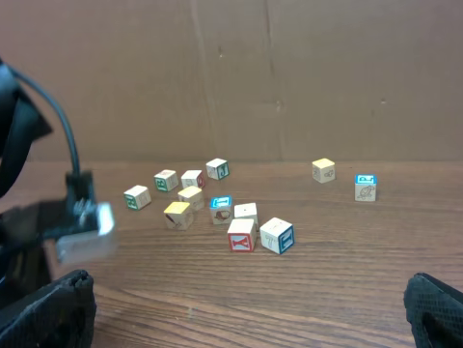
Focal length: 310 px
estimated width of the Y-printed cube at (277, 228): 45 mm
